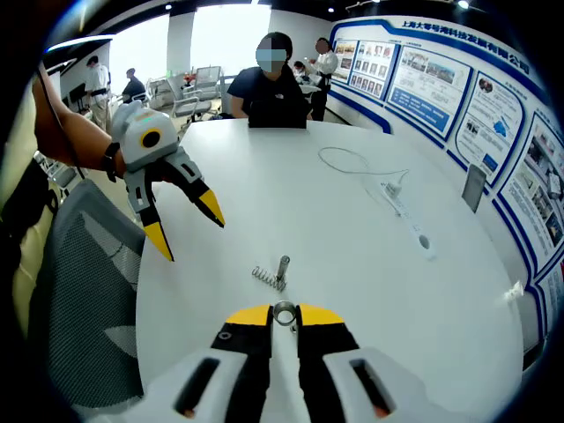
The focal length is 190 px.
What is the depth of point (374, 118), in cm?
249.2
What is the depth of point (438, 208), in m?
0.475
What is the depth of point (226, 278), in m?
0.254
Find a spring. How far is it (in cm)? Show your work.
Location: (278, 284)
Endpoints: (254, 268), (285, 286)
Size in the image = √((285 − 254)² + (286 − 268)²) = 36 px
Real size ≈ 5.4 cm
Depth = focal length × real size ÷ size in the image = 190 × 5.4 ÷ 36 = 28.5 cm
